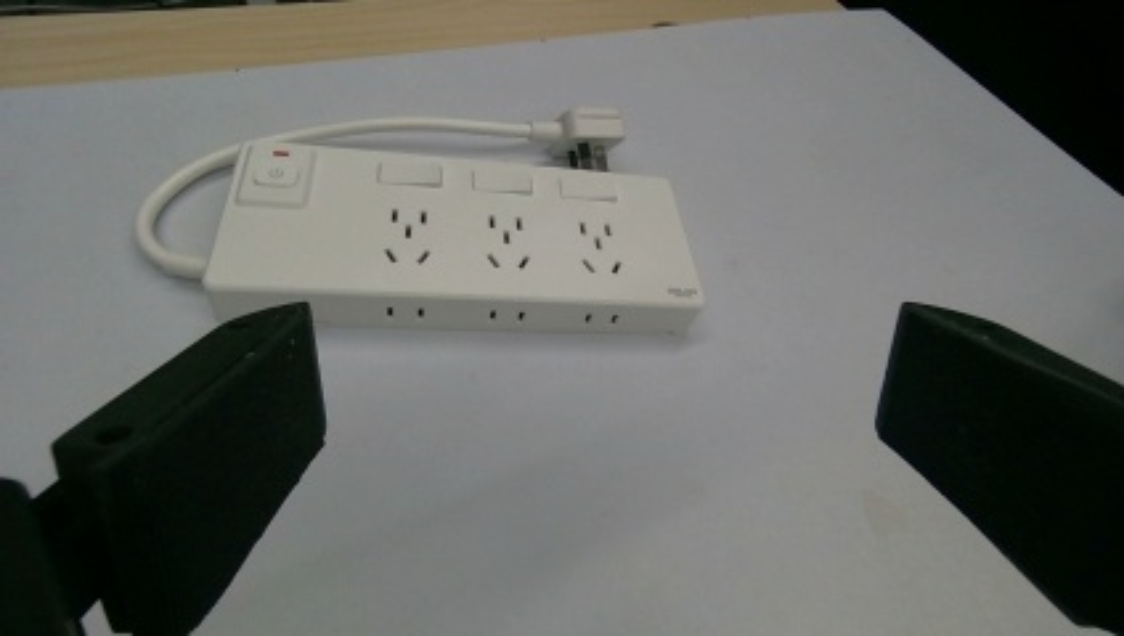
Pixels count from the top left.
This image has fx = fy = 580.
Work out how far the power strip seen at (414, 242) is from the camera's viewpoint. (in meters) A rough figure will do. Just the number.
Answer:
0.25
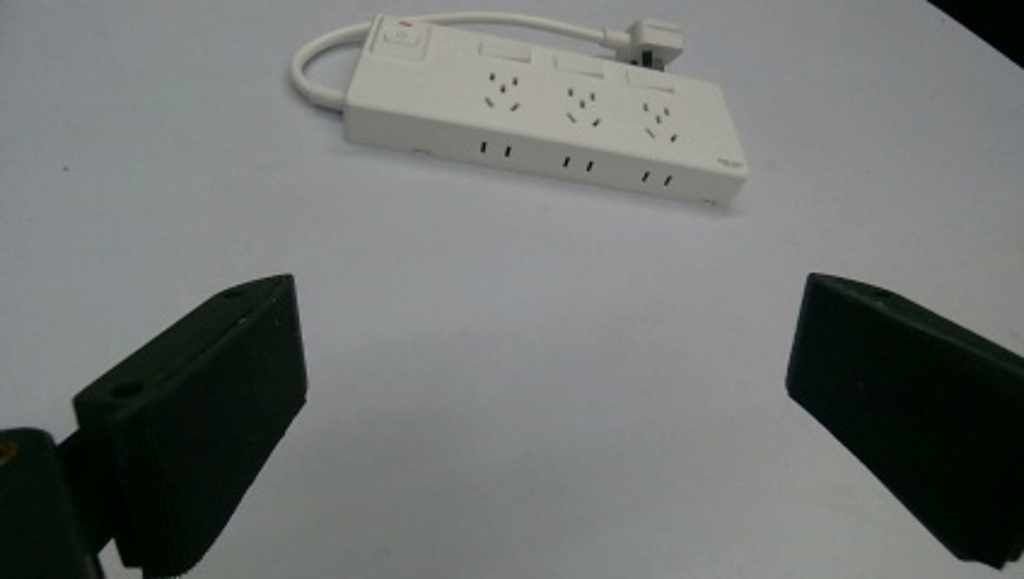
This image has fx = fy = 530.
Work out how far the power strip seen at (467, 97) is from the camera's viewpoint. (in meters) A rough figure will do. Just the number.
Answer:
0.27
